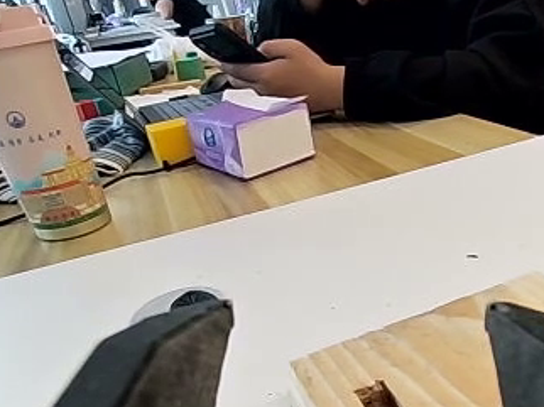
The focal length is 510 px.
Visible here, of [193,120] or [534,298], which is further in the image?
[193,120]

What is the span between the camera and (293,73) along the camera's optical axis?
2.305ft

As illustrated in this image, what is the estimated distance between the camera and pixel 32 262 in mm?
440

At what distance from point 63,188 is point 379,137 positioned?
33.7cm

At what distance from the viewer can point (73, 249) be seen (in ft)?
1.513

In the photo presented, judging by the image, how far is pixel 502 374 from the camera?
3.26 inches

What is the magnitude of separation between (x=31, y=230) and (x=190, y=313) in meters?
0.466

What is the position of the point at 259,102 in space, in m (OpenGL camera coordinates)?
(-0.012, 0.111, -0.594)

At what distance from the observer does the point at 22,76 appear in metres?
0.445

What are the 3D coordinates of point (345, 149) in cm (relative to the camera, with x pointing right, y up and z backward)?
(8.4, 6.1, -58.5)

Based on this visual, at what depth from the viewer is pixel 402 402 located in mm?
173

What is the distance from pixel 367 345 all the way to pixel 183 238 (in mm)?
206

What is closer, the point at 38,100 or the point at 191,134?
the point at 38,100

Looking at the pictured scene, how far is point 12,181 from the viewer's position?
47.4cm

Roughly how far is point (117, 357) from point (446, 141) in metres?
0.537

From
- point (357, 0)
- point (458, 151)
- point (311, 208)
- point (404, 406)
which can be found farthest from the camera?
point (357, 0)

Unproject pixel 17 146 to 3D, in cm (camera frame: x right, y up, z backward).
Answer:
(-20.4, 4.4, -46.1)

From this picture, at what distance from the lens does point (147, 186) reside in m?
0.572

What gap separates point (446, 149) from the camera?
1.741 feet

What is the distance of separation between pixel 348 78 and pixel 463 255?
44.5 centimetres

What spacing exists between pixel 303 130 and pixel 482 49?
0.308 m

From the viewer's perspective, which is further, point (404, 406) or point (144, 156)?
point (144, 156)

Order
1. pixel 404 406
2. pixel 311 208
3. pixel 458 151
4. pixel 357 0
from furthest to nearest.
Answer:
pixel 357 0 → pixel 458 151 → pixel 311 208 → pixel 404 406
